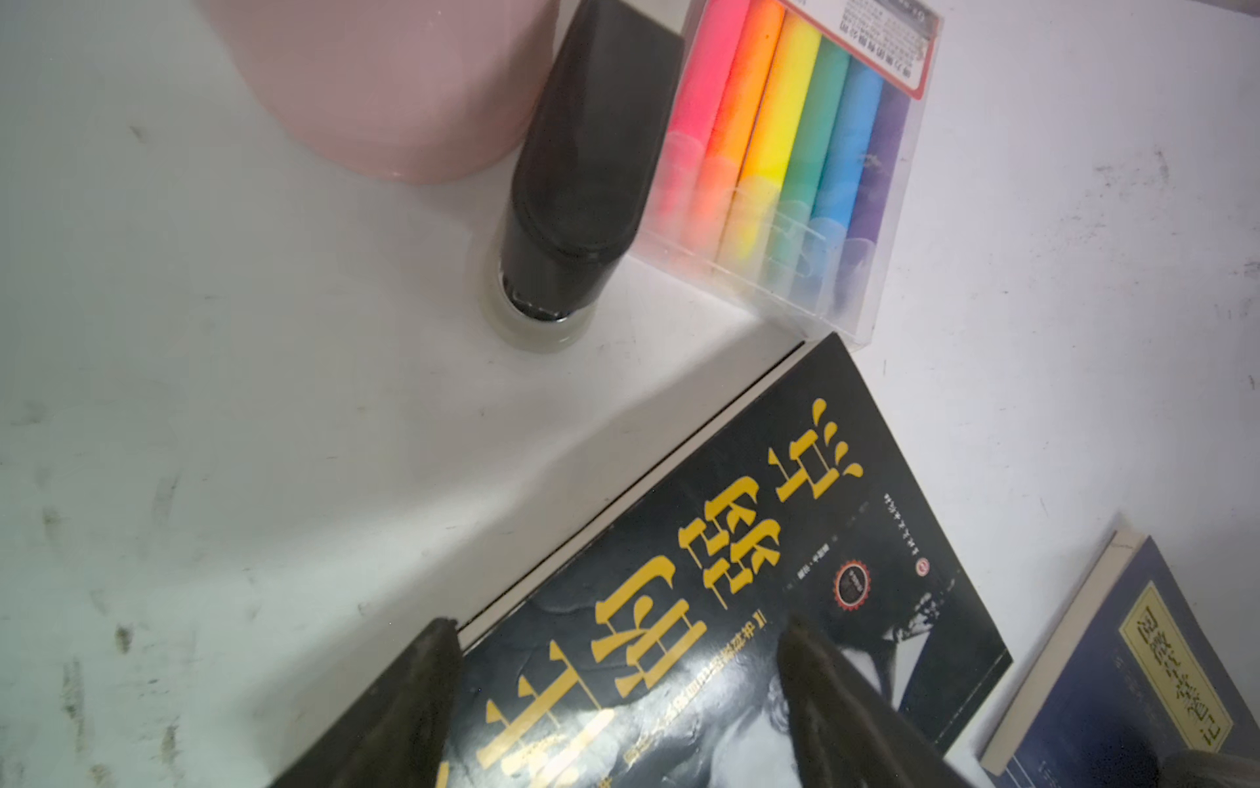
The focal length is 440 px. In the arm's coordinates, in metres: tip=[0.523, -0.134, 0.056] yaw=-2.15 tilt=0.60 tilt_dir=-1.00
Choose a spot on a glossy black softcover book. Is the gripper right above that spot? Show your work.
Glossy black softcover book: pixel (619, 682)
Going straight down, the gripper lands at: (591, 579)
Error right in the image ≈ 0.008 m
Error up in the image ≈ -0.029 m
Image right, in the arm's axes = (cos(yaw), sin(yaw)) = (cos(-2.15), sin(-2.15)) = (-0.547, -0.837)
Image up, in the arm's axes = (-sin(yaw), cos(yaw)) = (0.837, -0.547)
Move = error right * image right + error up * image up = 0.008 * (-0.547, -0.837) + (-0.029) * (0.837, -0.547) = (-0.029, 0.009) m
New position = tip + move = (0.523, -0.134) + (-0.029, 0.009) = (0.494, -0.125) m
Distance to move = sqrt((-0.029)^2 + 0.009^2) = 0.030 m
Lined up (within 0.02 m)? 0.030 >= 0.02, so no
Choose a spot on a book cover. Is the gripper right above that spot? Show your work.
Book cover: pixel (1144, 699)
Going straight down, the gripper lands at: (591, 579)
Error right in the image ≈ 0.255 m
Error up in the image ≈ -0.075 m
Image right, in the arm's axes = (cos(yaw), sin(yaw)) = (cos(-2.15), sin(-2.15)) = (-0.547, -0.837)
Image up, in the arm's axes = (-sin(yaw), cos(yaw)) = (0.837, -0.547)
Move = error right * image right + error up * image up = 0.255 * (-0.547, -0.837) + (-0.075) * (0.837, -0.547) = (-0.202, -0.172) m
New position = tip + move = (0.523, -0.134) + (-0.202, -0.172) = (0.321, -0.306) m
Distance to move = sqrt((-0.202)^2 + (-0.172)^2) = 0.265 m
Lined up (within 0.02 m)? 0.265 >= 0.02, so no
